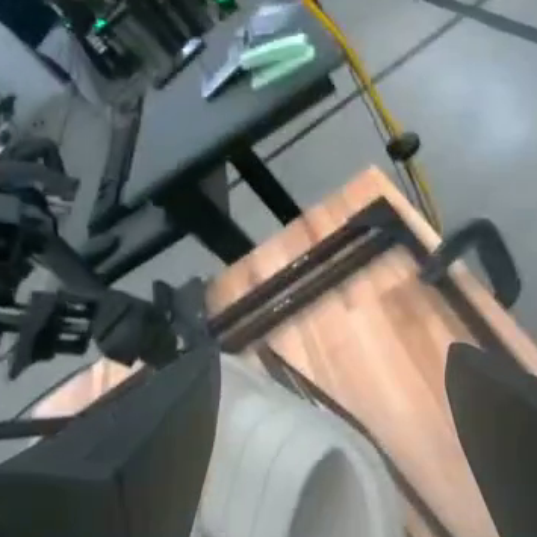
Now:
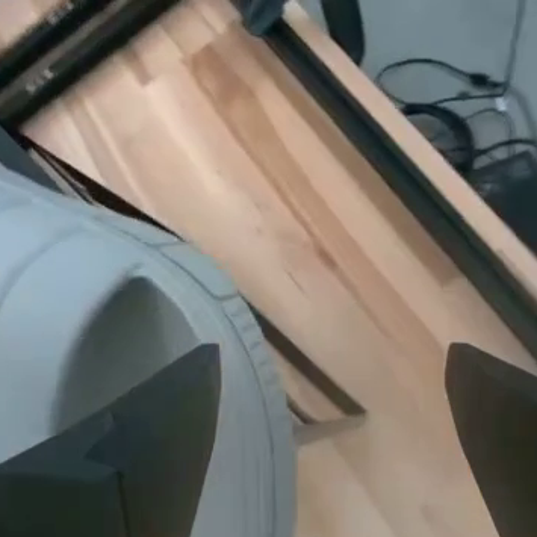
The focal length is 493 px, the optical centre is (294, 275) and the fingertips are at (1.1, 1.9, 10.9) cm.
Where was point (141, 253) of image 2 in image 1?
[339, 436]
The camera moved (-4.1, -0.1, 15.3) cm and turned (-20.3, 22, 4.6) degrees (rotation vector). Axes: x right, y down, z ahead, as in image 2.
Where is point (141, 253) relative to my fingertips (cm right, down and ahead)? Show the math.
In image 1: (339, 436)
Lens distortion: small, but the parallax is too slight for a reliable depth
Depth ~ 13.4 cm
Right of the camera = (x - centre x) * depth / focal length = (141 - 294) * 13.4 / 493 = -4.2 cm
Down from the camera = (y - centre y) * depth / focal length = (253 - 275) * 13.4 / 493 = -0.6 cm
Offset = (right, down, depth) - fingertips = (-4.2, -0.6, 13.4) - (1.1, 1.9, 10.9) = (-5.3, -2.5, 2.5) cm
Between the fingers? no
